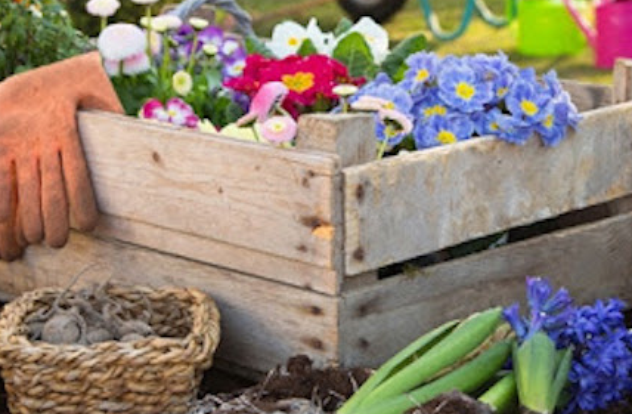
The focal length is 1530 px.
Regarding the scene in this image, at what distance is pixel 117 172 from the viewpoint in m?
3.31

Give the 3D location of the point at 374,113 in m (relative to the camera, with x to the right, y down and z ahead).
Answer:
(0.12, -0.20, 3.19)

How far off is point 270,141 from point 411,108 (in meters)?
0.37

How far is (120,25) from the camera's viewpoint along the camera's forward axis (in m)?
3.64

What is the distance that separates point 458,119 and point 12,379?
1.07 metres

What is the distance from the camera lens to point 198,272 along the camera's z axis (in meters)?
3.21

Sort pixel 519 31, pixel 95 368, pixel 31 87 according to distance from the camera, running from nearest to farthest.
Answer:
1. pixel 95 368
2. pixel 31 87
3. pixel 519 31

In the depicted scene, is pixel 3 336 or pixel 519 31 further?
pixel 519 31

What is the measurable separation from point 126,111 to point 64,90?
0.26 metres

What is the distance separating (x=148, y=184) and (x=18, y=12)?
70 cm

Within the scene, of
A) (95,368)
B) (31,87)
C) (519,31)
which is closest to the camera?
(95,368)

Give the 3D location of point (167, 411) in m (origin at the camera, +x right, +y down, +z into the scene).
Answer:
(-0.28, 0.39, 2.91)

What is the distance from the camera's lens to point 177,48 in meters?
3.83

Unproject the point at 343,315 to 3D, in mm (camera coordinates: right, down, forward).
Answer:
(53, 210, 2962)

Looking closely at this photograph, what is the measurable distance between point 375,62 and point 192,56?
1.45 feet

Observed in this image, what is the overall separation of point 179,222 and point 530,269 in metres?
0.78

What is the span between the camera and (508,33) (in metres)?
8.95

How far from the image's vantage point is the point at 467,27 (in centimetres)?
879

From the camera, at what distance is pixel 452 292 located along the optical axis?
318 cm

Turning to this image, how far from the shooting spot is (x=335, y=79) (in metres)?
3.40

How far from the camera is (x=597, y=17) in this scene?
7.21 metres

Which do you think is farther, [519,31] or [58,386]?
[519,31]

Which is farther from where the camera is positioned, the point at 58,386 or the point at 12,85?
the point at 12,85
